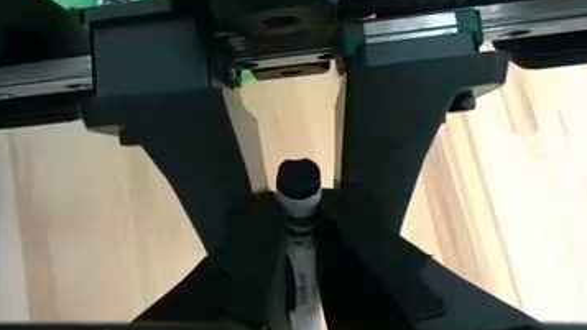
[request] If you measured from the camera, would point (x=68, y=189) or point (x=244, y=217) be closer?
[reply] Point (x=244, y=217).
[request] From the camera, how far is the silvery-grey crayon seen at (x=300, y=252)? A rough figure will do.
[reply] Around 10 cm.
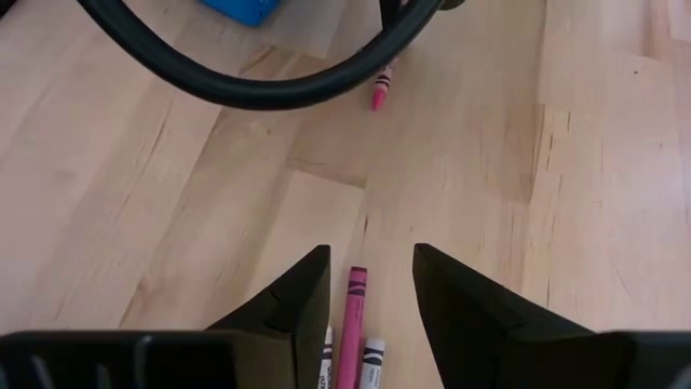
[request] If you measured from the camera, would point (x=587, y=169) or the pink crayon seen at (x=355, y=318) be closer?
[reply] The pink crayon seen at (x=355, y=318).
[request] From the camera, how far is point (x=141, y=286)? A rough figure will do.
[reply] Around 16 cm.
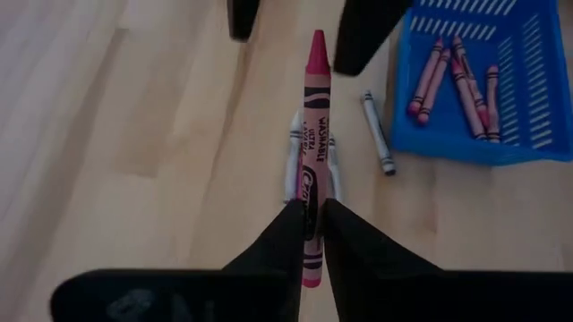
[request] If you measured from the camera, would point (x=28, y=82) or the blue tray seen at (x=466, y=148) be closer?
[reply] The blue tray seen at (x=466, y=148).
[request] From the camera, how far is the desk seen at (x=135, y=134)? A rough figure will do.
[reply] Around 25 cm.
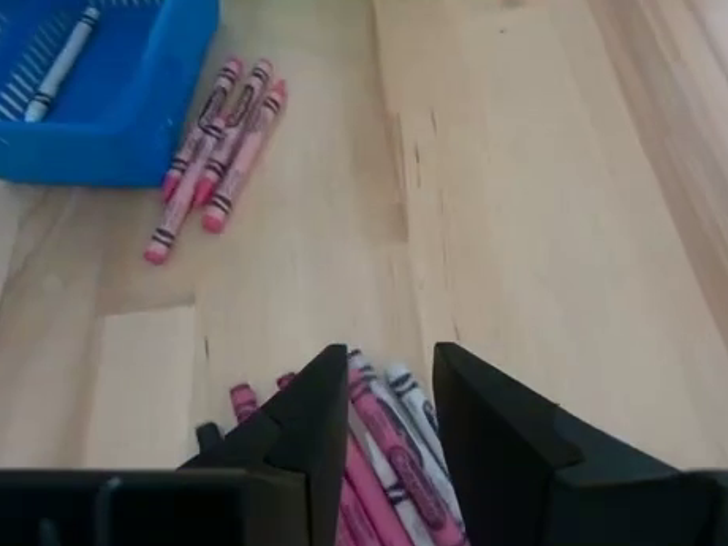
[request] If you measured from the camera, would point (x=73, y=396) or point (x=716, y=91) be closer?
[reply] Point (x=73, y=396).
[request] From the camera, how far is the blue tray seen at (x=127, y=125)? A rough figure will do.
[reply] Around 19 cm.
